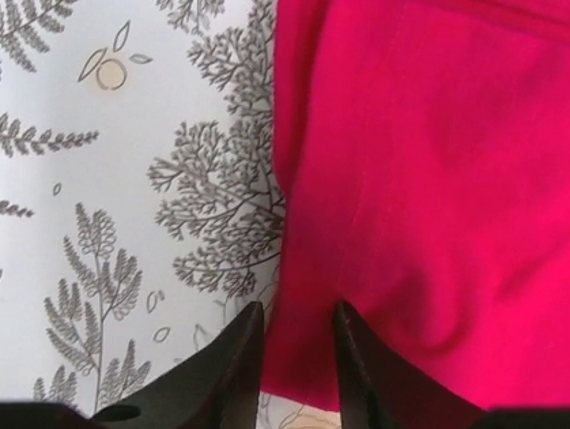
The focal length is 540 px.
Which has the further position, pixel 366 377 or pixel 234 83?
pixel 234 83

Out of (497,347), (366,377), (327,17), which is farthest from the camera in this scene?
(497,347)

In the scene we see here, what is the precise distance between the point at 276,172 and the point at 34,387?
9.5 cm

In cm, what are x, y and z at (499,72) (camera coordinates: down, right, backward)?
(-3.5, 5.4, -13.3)

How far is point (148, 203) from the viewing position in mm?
145

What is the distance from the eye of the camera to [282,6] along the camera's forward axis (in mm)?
132

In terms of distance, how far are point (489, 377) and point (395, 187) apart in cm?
6.5

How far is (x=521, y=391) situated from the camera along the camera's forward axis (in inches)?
6.09

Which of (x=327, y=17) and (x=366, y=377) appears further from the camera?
(x=327, y=17)

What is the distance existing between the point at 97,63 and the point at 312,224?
2.66 inches

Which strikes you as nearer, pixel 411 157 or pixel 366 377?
pixel 366 377

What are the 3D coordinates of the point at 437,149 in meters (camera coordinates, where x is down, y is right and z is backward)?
(-0.017, 0.039, -0.138)

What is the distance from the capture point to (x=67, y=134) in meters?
0.140

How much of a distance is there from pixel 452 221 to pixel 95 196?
9.5 centimetres

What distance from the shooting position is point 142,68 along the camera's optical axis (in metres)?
0.137

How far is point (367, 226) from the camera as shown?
5.59 inches

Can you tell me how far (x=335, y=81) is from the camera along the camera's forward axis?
0.133 metres

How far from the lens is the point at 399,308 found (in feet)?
0.484

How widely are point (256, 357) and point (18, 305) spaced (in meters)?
0.075

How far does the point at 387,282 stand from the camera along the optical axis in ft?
0.479

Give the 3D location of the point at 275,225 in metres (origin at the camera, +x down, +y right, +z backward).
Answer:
(0.003, -0.003, -0.146)

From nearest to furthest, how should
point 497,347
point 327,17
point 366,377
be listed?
point 366,377, point 327,17, point 497,347

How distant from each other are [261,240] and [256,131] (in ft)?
0.096
